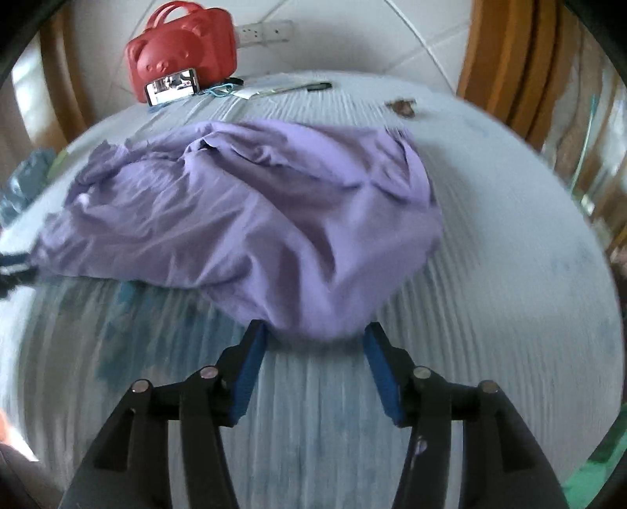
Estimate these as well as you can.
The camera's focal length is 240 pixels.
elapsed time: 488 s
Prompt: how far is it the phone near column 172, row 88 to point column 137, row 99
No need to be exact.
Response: 5 in.

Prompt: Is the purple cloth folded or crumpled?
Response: Crumpled

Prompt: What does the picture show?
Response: A gripper faces a purple cloth on a pale round-looking tabletop, with a red bag-like item, a phone and a pen-like object near the back.

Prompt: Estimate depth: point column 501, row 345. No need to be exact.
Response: 5 in.

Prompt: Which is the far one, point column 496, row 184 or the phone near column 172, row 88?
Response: The phone near column 172, row 88.

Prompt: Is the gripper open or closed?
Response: Open

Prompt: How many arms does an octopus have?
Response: Eight arms

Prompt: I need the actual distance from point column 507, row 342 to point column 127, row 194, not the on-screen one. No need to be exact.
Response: 14 in.

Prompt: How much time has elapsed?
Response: 488 seconds have elapsed.

